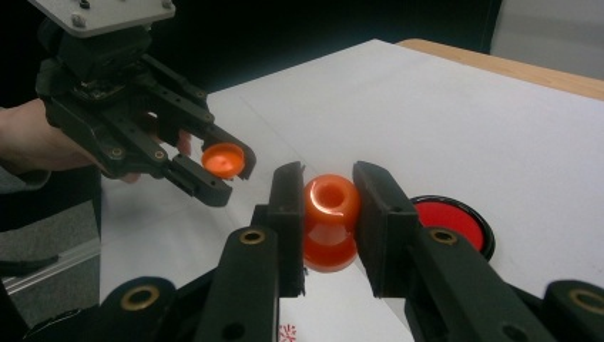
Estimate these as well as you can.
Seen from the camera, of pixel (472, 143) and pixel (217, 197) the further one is pixel (472, 143).
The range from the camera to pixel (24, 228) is 1322 millimeters.
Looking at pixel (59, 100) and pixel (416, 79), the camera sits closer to pixel (59, 100).
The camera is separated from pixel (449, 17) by 1072 millimeters.
